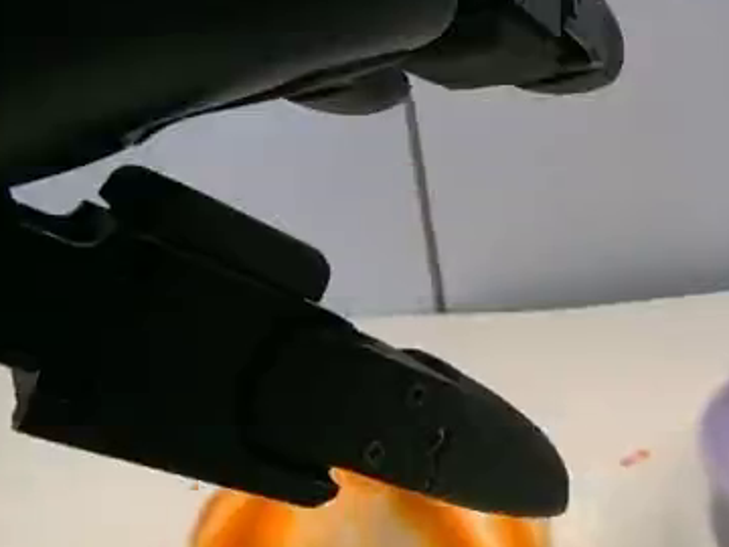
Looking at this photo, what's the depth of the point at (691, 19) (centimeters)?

It's 48.2 centimeters away.

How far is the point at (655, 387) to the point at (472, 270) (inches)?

Looks like 8.9 inches.

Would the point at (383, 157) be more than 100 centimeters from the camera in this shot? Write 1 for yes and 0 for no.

0

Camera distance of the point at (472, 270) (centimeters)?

Close to 56.8 centimeters.

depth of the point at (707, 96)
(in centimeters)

It's about 49.3 centimeters away.

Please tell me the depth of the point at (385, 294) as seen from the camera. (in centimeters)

Roughly 58.5 centimeters.

